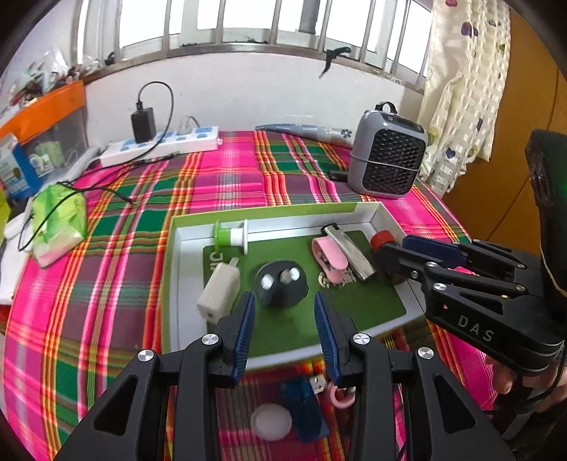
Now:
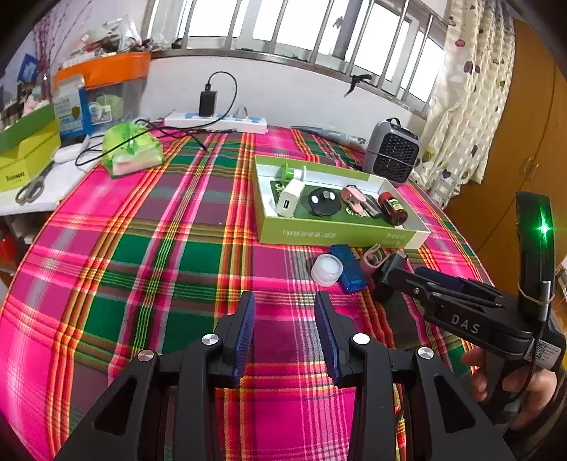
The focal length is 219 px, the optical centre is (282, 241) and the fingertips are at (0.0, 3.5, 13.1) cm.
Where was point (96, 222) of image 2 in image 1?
[35, 338]
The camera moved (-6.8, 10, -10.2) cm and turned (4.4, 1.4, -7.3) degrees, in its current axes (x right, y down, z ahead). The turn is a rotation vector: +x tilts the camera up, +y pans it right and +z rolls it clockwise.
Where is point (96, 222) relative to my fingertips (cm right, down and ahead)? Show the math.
Same point in image 1: (35, 338)
Lens distortion: too large to triangulate
Estimated depth ~ 18.4 cm
Right of the camera ~ -21.4 cm
Down from the camera ~ -2.2 cm
From the fingertips = (right, down, depth) - fingertips = (-21.4, -2.2, 18.4) - (0.0, 3.5, 13.1) = (-21.4, -5.7, 5.3) cm
Between the fingers? no
